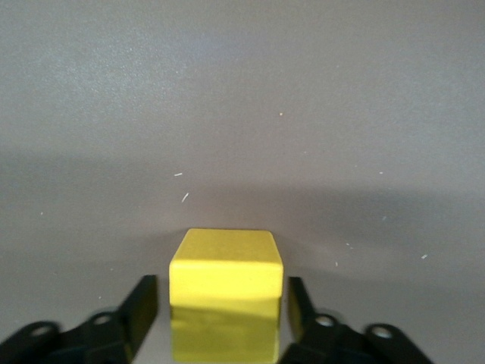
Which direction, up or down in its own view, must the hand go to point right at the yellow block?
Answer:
Up.
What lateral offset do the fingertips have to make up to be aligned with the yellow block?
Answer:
3 mm to the right.
